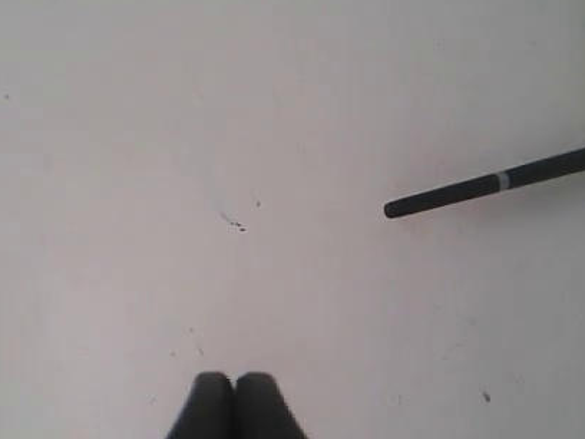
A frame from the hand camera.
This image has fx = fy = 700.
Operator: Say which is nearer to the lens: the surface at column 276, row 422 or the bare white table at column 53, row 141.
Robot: The surface at column 276, row 422 is nearer.
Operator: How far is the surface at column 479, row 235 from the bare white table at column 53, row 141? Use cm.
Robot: About 23.2 cm, straight-line.
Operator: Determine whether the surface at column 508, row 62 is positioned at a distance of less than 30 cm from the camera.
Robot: No.
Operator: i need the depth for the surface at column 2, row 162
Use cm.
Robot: Close to 38.0 cm.
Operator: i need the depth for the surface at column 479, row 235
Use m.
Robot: That's 0.369 m.
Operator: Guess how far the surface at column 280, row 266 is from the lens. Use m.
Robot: 0.368 m.
